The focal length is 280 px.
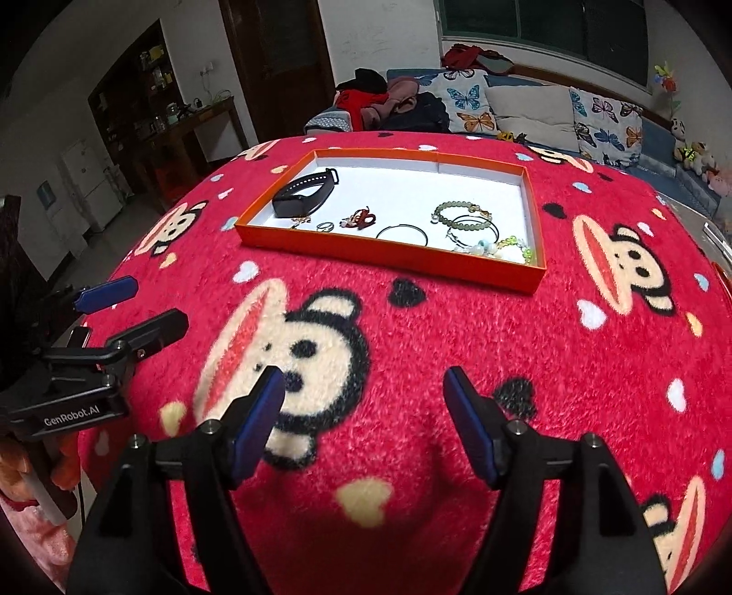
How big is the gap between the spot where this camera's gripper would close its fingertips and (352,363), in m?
0.059

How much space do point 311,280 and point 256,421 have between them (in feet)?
0.559

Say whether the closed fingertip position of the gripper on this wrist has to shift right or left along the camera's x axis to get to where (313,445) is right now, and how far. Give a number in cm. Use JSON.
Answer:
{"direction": "left", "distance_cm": 3.4}

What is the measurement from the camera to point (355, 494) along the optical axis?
13.0cm

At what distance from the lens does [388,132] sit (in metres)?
0.489

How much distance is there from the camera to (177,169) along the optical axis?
6.637 feet

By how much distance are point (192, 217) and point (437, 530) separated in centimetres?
50.0

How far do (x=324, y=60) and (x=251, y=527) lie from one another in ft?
7.740

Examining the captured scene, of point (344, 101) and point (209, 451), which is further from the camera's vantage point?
point (344, 101)

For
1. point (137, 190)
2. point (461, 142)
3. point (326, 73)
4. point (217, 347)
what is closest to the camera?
point (217, 347)

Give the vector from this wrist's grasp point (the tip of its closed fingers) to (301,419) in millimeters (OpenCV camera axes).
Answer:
(-43, 40, 35)

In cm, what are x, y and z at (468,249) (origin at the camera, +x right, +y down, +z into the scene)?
(8.9, -4.3, 23.3)

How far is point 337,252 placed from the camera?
0.249 metres

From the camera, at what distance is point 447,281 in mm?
226

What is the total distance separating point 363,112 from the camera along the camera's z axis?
122.0cm

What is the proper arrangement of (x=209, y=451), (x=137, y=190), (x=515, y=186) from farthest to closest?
1. (x=137, y=190)
2. (x=515, y=186)
3. (x=209, y=451)

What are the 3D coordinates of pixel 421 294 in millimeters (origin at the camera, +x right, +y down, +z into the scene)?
(43, -3, 220)

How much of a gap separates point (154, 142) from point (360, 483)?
256.7 centimetres

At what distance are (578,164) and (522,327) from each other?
0.398 metres

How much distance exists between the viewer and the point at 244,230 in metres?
0.268

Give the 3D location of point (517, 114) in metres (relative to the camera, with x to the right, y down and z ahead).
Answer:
(0.895, -1.101, 1.229)

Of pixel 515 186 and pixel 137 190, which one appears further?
pixel 137 190

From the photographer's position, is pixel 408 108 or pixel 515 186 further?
pixel 408 108

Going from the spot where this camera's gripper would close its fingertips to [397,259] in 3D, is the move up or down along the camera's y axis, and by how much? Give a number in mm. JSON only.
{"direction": "up", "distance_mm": 69}

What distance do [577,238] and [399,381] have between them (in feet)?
0.820

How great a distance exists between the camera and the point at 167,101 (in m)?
1.874

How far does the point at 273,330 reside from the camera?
0.698 feet
